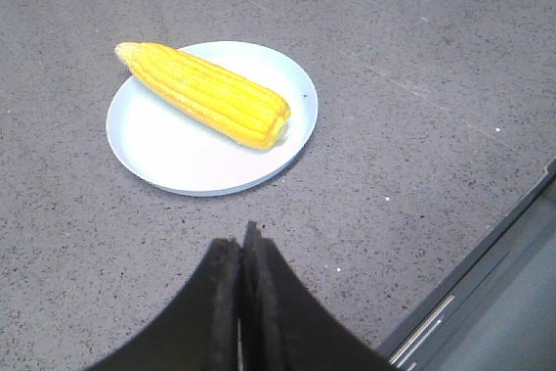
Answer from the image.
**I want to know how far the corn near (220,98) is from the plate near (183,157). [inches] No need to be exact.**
2

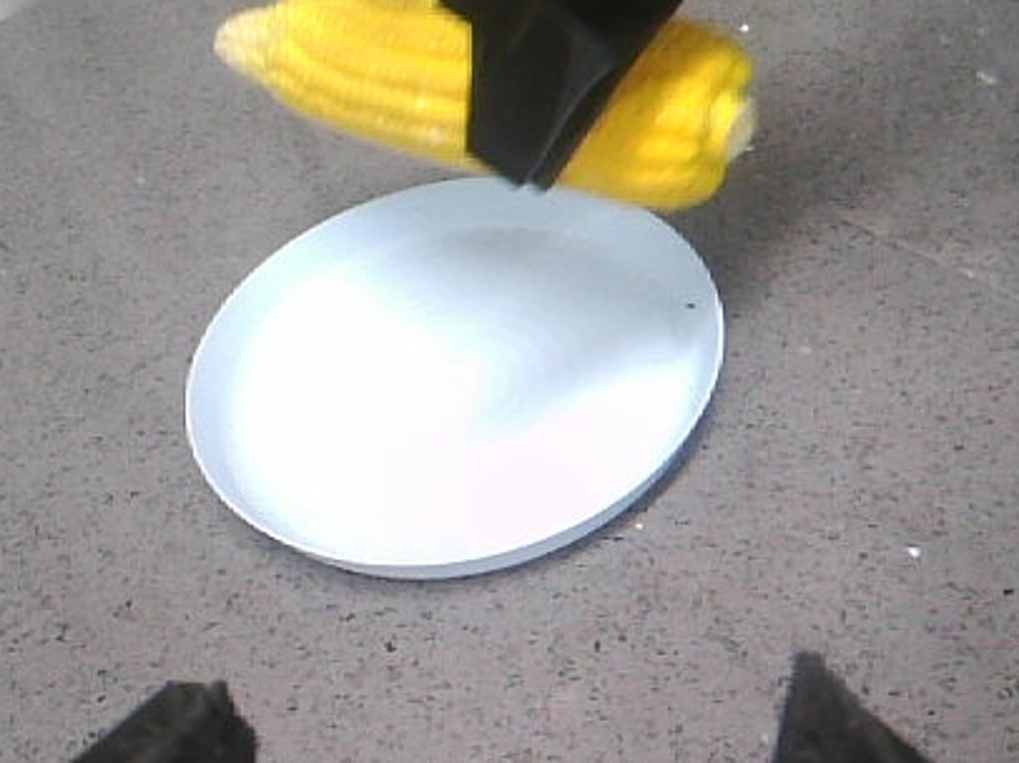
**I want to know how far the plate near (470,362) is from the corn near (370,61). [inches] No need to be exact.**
4

